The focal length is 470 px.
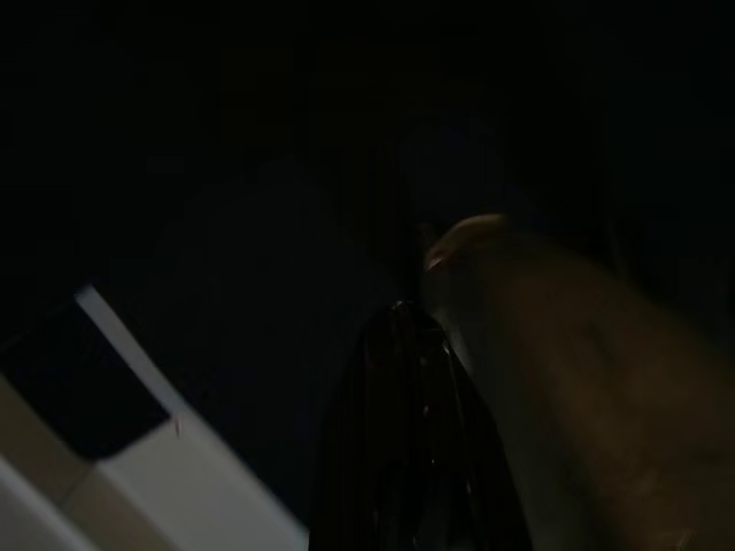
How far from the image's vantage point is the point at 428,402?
0.077 meters

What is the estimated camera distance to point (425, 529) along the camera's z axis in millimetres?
70

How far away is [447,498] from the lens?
0.227 ft
